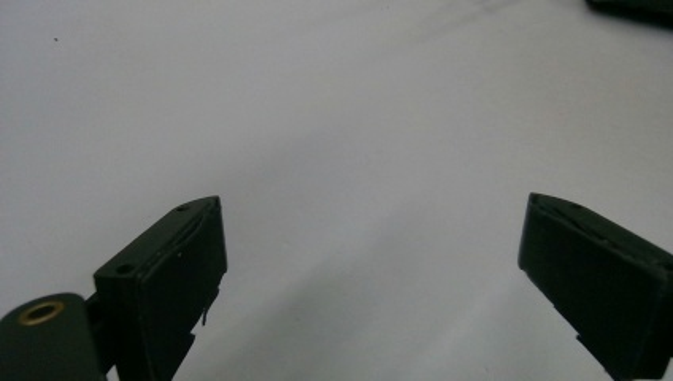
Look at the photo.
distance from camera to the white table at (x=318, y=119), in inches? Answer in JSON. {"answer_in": 7.8}
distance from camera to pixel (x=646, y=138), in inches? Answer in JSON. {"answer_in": 8.0}
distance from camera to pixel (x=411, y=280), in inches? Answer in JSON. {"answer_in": 5.6}
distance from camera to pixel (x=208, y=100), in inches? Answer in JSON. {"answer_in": 7.9}
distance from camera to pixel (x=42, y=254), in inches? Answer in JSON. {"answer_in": 5.5}
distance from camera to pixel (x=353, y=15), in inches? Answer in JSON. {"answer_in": 10.7}
